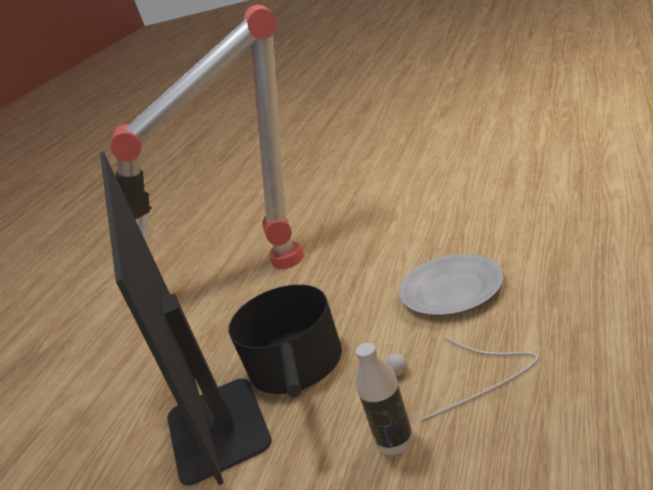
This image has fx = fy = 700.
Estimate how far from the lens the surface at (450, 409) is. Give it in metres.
1.17 meters
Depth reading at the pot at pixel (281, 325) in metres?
1.48 meters
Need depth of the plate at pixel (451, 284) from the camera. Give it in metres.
1.47 meters
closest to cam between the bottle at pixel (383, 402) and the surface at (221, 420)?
The bottle at pixel (383, 402)
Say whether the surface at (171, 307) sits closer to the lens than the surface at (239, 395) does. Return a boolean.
True
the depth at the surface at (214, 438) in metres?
1.26 meters
